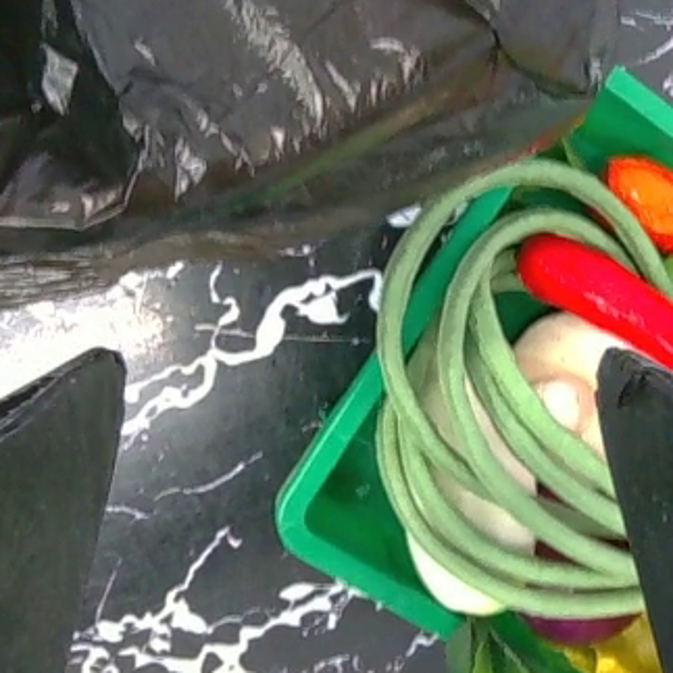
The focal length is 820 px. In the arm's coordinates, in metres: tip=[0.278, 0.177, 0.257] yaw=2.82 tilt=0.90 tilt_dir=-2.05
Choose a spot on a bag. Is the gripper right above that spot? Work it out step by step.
Bag: at (115, 9)
Going straight down, the gripper lands at: (276, 316)
Error right in the image: about -0.040 m
Error up in the image: about 0.055 m
Image right, in the arm's axes = (cos(yaw), sin(yaw)) = (cos(2.82), sin(2.82)) = (-0.949, 0.316)
Image up, in the arm's axes = (-sin(yaw), cos(yaw)) = (-0.316, -0.949)
Move = error right * image right + error up * image up = -0.040 * (-0.949, 0.316) + 0.055 * (-0.316, -0.949) = (0.021, -0.065) m
Target = tip + move = (0.278, 0.177) + (0.021, -0.065) = (0.299, 0.112) m
Distance to move = sqrt(0.021^2 + (-0.065)^2) = 0.068 m
Lined up (within 0.02 m)? 0.068 >= 0.02, so no
